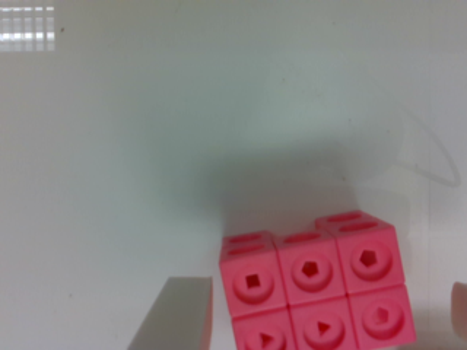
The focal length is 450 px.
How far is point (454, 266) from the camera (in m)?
0.184
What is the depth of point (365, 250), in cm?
14.9
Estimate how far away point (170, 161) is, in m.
0.182
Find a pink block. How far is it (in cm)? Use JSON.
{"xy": [381, 314], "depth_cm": 15.1}
